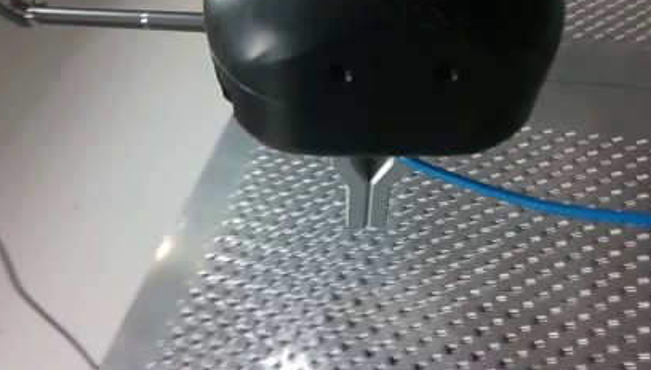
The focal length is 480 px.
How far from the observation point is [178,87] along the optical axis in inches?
65.88

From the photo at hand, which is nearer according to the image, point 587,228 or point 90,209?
point 587,228

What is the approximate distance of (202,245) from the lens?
48.2 cm

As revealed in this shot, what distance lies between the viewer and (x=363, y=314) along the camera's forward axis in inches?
15.99

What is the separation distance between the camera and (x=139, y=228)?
1.360m

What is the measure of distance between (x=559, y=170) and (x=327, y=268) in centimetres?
22.9

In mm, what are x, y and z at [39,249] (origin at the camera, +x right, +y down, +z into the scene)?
(-819, 183, 1397)

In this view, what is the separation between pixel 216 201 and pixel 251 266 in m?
0.092

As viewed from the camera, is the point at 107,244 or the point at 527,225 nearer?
the point at 527,225

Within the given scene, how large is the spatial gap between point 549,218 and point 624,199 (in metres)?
0.065

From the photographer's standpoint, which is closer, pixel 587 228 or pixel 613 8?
pixel 587 228

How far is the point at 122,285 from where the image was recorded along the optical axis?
4.186 feet

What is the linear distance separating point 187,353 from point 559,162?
14.73 inches

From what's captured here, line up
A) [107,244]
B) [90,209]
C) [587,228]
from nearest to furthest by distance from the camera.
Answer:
1. [587,228]
2. [107,244]
3. [90,209]

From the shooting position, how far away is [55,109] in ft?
5.730

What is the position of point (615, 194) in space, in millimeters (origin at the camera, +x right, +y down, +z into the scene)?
(250, 8, 421)

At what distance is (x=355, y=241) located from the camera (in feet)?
1.466

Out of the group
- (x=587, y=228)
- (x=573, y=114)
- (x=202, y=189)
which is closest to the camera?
(x=587, y=228)

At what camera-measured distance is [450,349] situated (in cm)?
37.5

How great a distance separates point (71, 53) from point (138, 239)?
1.012 metres

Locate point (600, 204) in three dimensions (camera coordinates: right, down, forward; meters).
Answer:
(0.236, 0.017, 0.417)

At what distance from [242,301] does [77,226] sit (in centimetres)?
116.8

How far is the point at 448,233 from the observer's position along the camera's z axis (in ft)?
1.421
